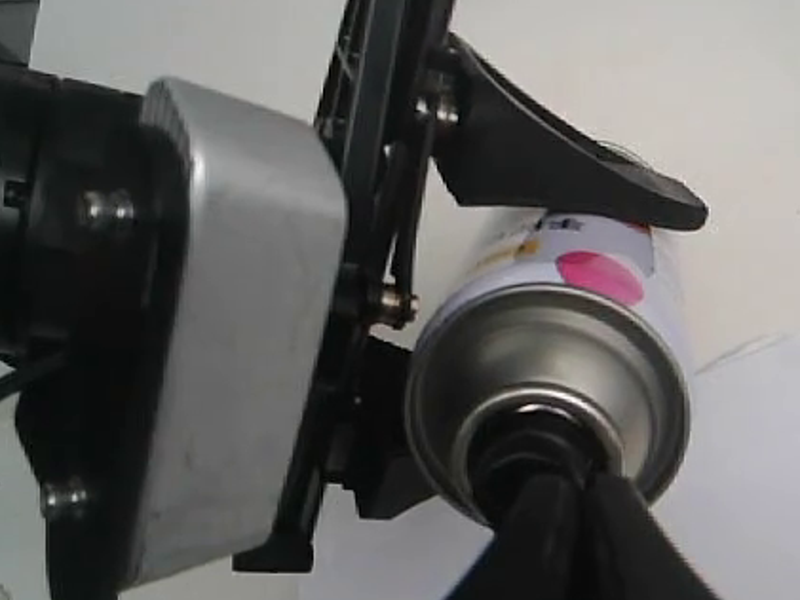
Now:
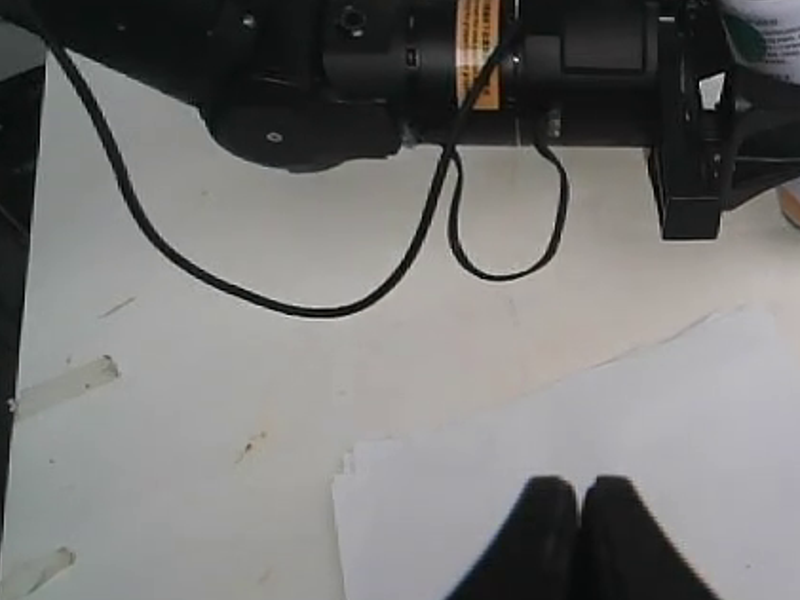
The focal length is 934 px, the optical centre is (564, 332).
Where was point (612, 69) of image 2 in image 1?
moved
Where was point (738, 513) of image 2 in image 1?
[777, 589]
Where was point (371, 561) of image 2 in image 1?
out of view
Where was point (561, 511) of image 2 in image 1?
on the gripper
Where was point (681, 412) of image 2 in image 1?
[710, 459]
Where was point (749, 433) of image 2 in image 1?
[793, 489]
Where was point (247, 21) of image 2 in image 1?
moved
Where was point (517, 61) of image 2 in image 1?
moved
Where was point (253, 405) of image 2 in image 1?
hidden
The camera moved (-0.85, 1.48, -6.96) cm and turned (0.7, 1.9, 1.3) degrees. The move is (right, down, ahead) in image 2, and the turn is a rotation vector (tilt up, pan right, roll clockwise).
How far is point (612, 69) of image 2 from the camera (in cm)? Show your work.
Same point in image 1: it moved, so can't triangulate
Estimated depth: about 33.8 cm
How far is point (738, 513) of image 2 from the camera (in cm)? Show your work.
Same point in image 1: (777, 589)
Lens distortion: small
Without the rotation = (777, 589) rotated by (-0.7, -1.9, -1.3) degrees = (751, 595)
Disparity in y = 595 - 513 = 82 px
Pixels from centre = 595 - 332 = 263 px
Depth = (focal length * move down - pixels from centre * move ahead) / disparity = (934 * 1.48 - 263 * (-6.96)) / 82 = (1382.32 - (-1830.48)) / 82 = 3212.8 / 82 = 39.2 cm
